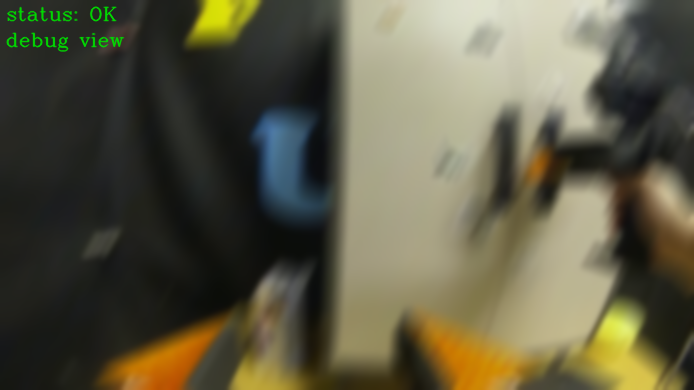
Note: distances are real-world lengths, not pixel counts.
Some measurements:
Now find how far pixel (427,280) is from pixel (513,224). 0.161 metres
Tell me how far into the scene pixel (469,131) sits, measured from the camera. 0.422 metres
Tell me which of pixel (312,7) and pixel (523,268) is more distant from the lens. Pixel (312,7)
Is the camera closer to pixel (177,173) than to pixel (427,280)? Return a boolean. False
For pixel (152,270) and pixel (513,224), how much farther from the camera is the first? 0.460 metres
